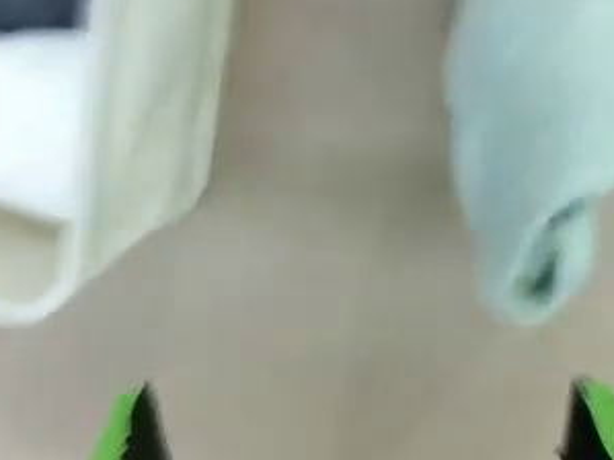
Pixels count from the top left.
How far from the camera would you say the towel at (x=559, y=23) is? Give it in inches. Round it. Format: JSON
Answer:
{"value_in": 7}
I want to know how far the surface at (x=175, y=389) is from the camera. Give it in inches. Round it. Format: JSON
Answer:
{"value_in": 16}
Tell me the distance from the viewpoint to the surface at (x=327, y=245). Give it in inches. Round it. Format: JSON
Answer:
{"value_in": 15}
Can you tell how far the surface at (x=134, y=9) is from the camera? Give it in inches. Round it. Format: JSON
Answer:
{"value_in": 9}
From the camera, how far is the surface at (x=204, y=62)? Give it in inches. Round it. Format: JSON
Answer:
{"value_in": 12}
How far away does the surface at (x=35, y=382) sit from the point where this was shot? Give it in inches. Round it. Format: JSON
Answer:
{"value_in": 16}
What depth does the camera see the surface at (x=405, y=44) at? Give it in inches. Round it. Format: JSON
Answer:
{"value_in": 13}
The surface at (x=317, y=395) closer than 30 in to the lens? Format: JSON
Answer:
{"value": true}
